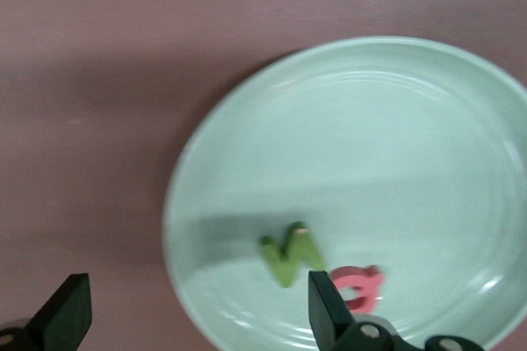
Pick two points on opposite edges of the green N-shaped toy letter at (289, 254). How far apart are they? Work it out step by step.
True size ~ 2.9 cm
Opposite edges: (268, 265), (315, 243)
Size in pixels = sqrt((315 - 268)**2 + (265 - 243)**2) = 52 px
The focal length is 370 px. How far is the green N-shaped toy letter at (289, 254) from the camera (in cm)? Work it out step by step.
Distance from the camera = focal length * true size / size in pixels = 370 * 2.9 / 52 = 20.6 cm
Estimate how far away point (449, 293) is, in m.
0.212
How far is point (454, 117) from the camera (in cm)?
18.7
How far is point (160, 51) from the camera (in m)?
0.190
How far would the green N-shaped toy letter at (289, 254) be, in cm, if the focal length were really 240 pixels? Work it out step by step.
Distance from the camera = focal length * true size / size in pixels = 240 * 2.9 / 52 = 13.4 cm
